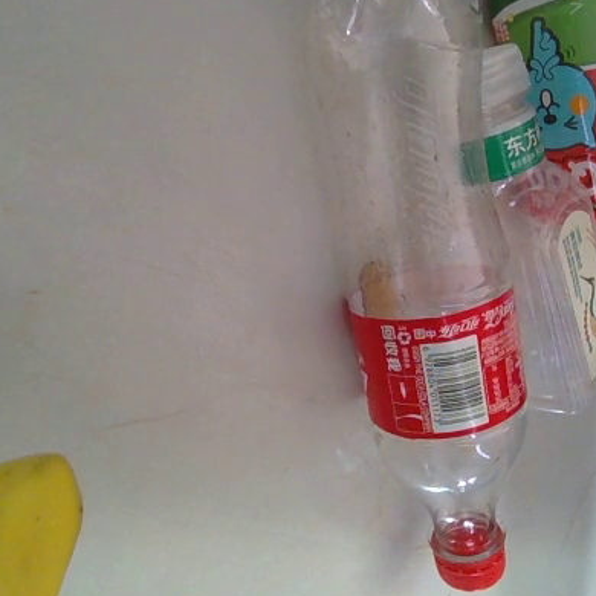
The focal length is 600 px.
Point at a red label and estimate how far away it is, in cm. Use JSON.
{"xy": [443, 376], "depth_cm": 20.3}
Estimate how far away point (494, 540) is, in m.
0.249
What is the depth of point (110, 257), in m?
0.172
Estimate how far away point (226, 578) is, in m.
0.205
